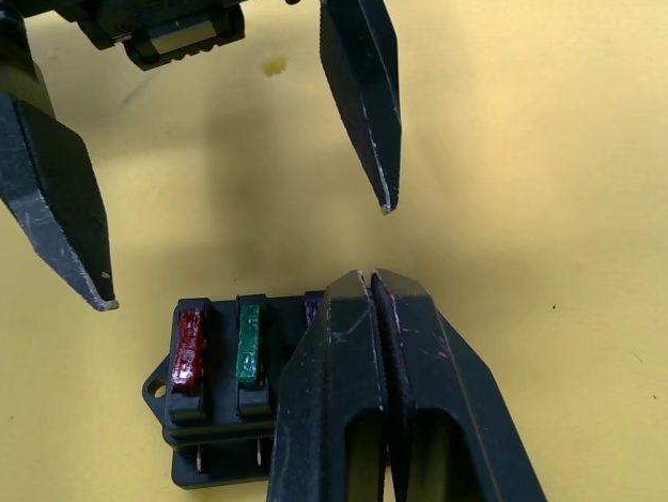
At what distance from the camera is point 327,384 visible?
0.062 m

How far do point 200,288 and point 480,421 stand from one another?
10.4 centimetres

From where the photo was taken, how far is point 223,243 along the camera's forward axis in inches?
5.76

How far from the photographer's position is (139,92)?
0.179m

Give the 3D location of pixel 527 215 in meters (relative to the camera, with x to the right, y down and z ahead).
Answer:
(0.065, -0.012, 0.141)

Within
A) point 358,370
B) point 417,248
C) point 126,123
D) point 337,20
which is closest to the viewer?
point 358,370

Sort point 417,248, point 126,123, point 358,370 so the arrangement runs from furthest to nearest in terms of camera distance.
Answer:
1. point 126,123
2. point 417,248
3. point 358,370

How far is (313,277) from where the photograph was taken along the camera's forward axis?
138mm

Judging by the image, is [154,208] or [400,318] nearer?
[400,318]

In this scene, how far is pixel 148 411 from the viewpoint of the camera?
0.402ft

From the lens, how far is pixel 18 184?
0.087 meters

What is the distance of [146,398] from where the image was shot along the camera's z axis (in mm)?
120

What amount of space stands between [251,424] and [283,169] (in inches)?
3.54

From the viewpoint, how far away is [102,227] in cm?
10.4

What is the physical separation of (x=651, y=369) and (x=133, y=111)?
0.205 m

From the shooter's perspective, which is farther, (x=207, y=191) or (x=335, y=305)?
(x=207, y=191)

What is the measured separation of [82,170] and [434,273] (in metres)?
0.105

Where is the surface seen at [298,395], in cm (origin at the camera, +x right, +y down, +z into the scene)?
(-0.5, 2.2, 6.3)

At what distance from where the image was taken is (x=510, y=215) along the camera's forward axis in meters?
0.142

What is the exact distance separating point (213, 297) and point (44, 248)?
57 mm

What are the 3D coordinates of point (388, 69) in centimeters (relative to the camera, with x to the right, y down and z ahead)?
(1.3, -4.5, 10.3)

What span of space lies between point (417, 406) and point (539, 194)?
11.2 cm

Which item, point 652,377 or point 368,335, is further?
point 652,377
